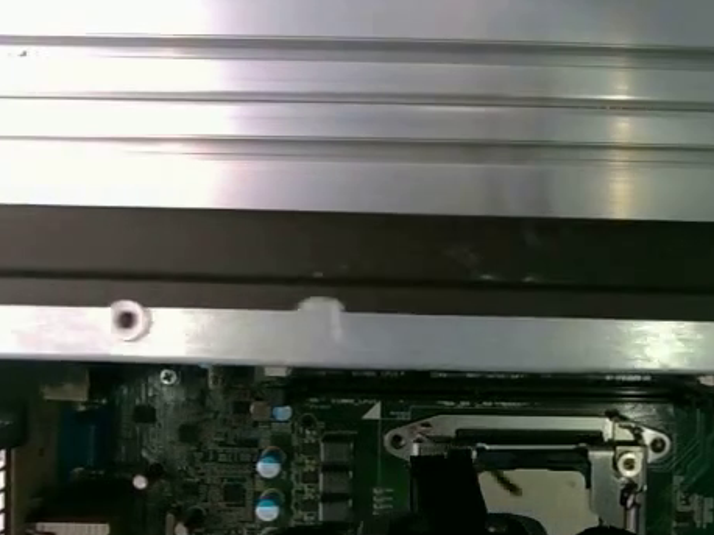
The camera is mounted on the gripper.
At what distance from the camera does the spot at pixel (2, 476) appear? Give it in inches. It's 7.6 in away.
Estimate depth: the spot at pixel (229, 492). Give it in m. Close to 0.227 m.
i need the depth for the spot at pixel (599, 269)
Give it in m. The spot at pixel (599, 269) sits about 0.071 m away.
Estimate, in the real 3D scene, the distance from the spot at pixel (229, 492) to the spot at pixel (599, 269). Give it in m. About 0.190 m, straight-line.
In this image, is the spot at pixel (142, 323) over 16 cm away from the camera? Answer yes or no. no
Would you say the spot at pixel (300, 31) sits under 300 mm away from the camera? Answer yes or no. yes
